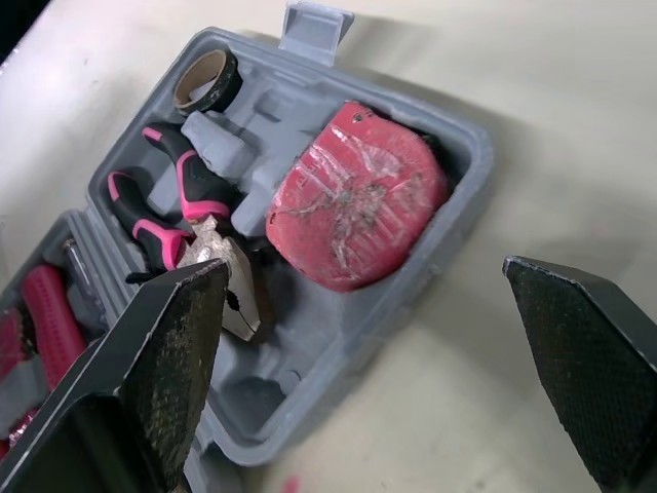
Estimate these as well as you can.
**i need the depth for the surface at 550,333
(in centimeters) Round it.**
It's 8cm away.

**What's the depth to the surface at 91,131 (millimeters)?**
About 314mm from the camera.

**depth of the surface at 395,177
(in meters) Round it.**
Depth: 0.12m.

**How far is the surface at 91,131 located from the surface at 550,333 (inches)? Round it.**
I get 14in.

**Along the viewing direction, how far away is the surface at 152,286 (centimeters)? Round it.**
7cm, roughly.

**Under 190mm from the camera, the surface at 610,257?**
yep

